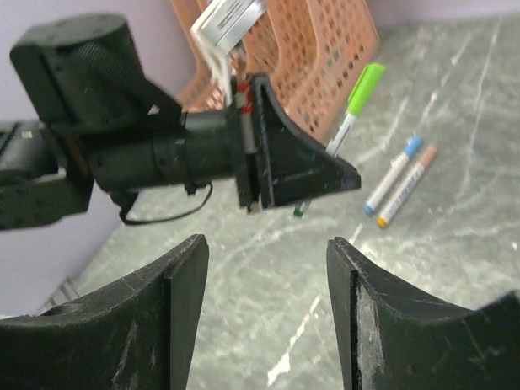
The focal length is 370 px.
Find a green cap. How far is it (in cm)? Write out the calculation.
Position in the image: (372, 72)
Edge pixels: (350, 113), (377, 64)
Apparent span = sqrt((377 - 350)^2 + (113 - 64)^2) = 56 px
Actual span ≈ 4.1 cm
Distance from the camera = focal length * actual span / apparent span = 370 * 4.1 / 56 = 27.1 cm
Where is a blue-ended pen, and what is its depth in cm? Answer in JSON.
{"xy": [399, 162], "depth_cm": 46.9}
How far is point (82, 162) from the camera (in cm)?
26.3
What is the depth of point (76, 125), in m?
0.24
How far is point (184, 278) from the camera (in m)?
0.12
